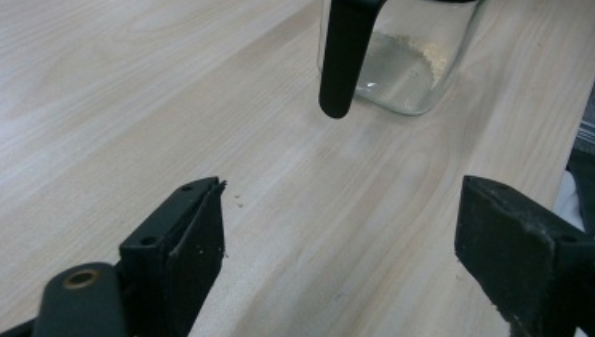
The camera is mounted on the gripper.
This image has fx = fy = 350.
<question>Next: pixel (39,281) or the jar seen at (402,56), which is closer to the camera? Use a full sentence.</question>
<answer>In the comparison between pixel (39,281) and the jar seen at (402,56), the closer to the camera is pixel (39,281).</answer>
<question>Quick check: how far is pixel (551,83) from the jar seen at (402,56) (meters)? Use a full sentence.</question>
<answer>distance from pixel (551,83) to the jar seen at (402,56) is roughly 0.096 metres</answer>
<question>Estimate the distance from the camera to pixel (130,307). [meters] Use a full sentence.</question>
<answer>Relative to the camera, pixel (130,307) sits at a depth of 0.065 metres.</answer>
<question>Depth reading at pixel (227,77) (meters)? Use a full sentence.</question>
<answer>The distance from the camera to pixel (227,77) comes out to 0.204 metres.</answer>
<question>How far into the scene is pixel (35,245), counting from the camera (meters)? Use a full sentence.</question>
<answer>Pixel (35,245) lies at roughly 0.142 metres from the camera.</answer>
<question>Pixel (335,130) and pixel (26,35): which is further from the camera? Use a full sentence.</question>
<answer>Given pixel (335,130) and pixel (26,35), the farther one from the lens is pixel (26,35).</answer>
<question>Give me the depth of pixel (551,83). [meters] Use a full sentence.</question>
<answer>The depth of pixel (551,83) is 0.212 metres.</answer>
